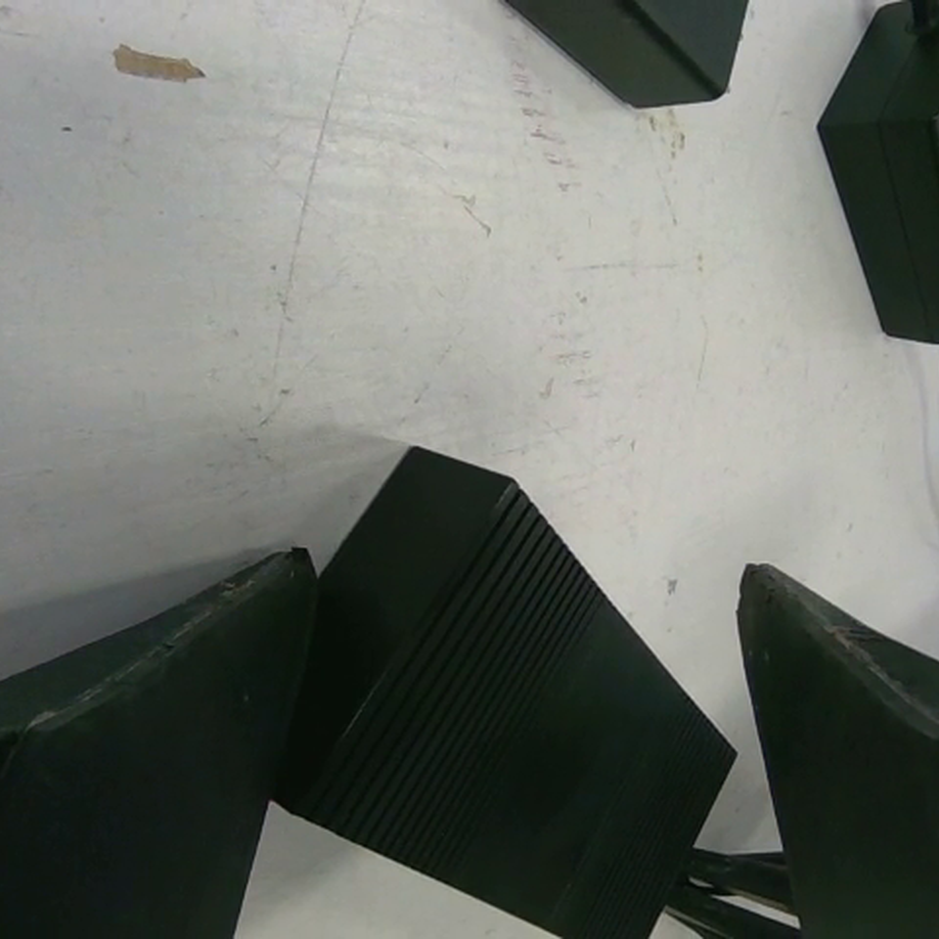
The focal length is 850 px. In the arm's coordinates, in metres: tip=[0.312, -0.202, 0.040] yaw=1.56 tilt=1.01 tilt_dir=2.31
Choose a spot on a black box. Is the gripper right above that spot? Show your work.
Black box: pixel (916, 126)
Where the gripper would land: (505, 570)
Offset right in the image ~ 0.166 m
Offset up in the image ~ 0.091 m
Image right, in the arm's axes = (cos(yaw), sin(yaw)) = (cos(1.56), sin(1.56)) = (0.011, 1.000)
Image up, in the arm's axes = (-sin(yaw), cos(yaw)) = (-1.000, 0.011)
Move = offset right * image right + offset up * image up = 0.166 * (0.011, 1.000) + 0.091 * (-1.000, 0.011) = (-0.089, 0.167) m
New position = tip + move = (0.312, -0.202) + (-0.089, 0.167) = (0.223, -0.035) m
Distance to move = sqrt((-0.089)**2 + 0.167**2) = 0.189 m
Lined up (within 0.02 m)? 0.189 >= 0.02, so no
